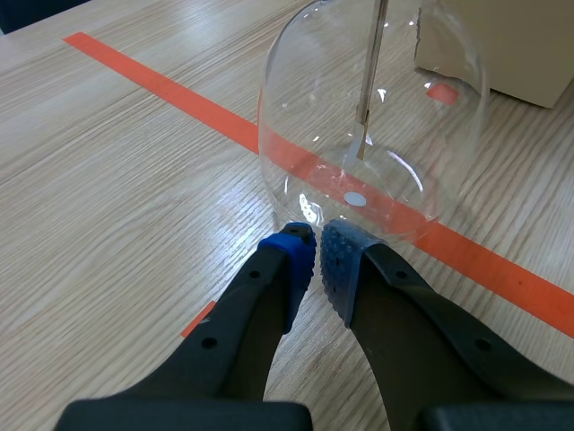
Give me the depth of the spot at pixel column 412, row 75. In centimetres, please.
25.7
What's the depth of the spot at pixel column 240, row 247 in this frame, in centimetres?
17.7
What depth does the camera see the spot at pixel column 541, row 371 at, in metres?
0.073
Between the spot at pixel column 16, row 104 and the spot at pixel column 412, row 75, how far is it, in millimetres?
300
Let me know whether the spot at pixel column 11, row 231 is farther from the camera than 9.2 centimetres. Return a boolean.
true
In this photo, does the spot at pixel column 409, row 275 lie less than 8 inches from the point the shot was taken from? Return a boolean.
true
